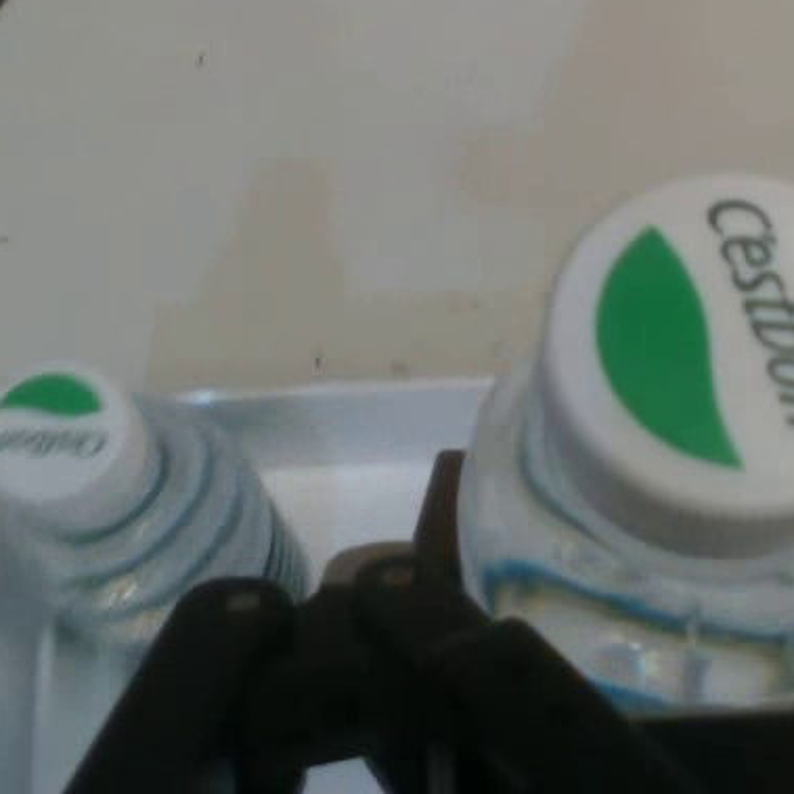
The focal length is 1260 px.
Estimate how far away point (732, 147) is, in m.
0.50
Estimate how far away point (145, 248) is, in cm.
49.7
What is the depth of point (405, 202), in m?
0.50
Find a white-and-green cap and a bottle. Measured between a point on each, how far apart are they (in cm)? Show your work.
White-and-green cap: at (63, 438), depth ≈ 26.4 cm
Bottle: at (133, 499), depth ≈ 28.3 cm
Gap in the image plane ≈ 1.9 cm
Depth gap = 28.3 - 26.4 = 1.9 cm
Straight-line distance = sqrt(gap in the image plane^2 + depth gap^2) = sqrt(1.9^2 + 1.9^2) = 2.7 cm
